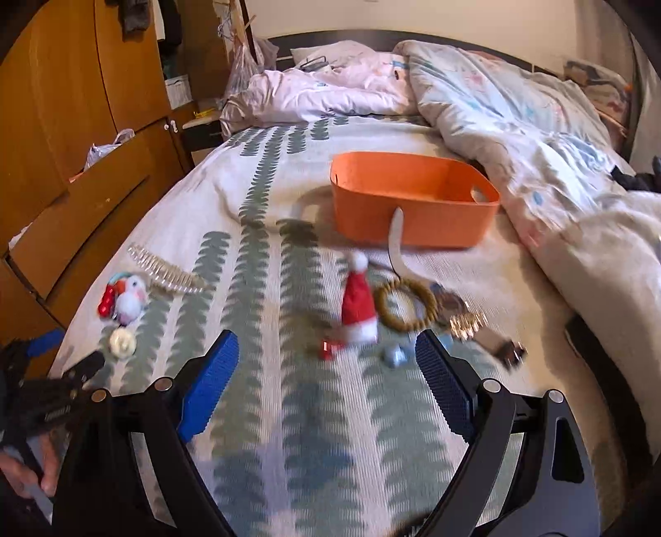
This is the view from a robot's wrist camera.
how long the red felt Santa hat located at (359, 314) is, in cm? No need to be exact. I'd say 7 cm.
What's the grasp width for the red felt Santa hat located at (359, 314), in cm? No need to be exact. Something like 2 cm.
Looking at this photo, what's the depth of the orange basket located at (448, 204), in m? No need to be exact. Depth: 0.22 m.
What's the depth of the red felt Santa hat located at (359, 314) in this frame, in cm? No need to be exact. I'd estimate 18 cm.
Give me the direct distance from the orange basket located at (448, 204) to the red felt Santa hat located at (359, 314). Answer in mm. 137 mm or so.
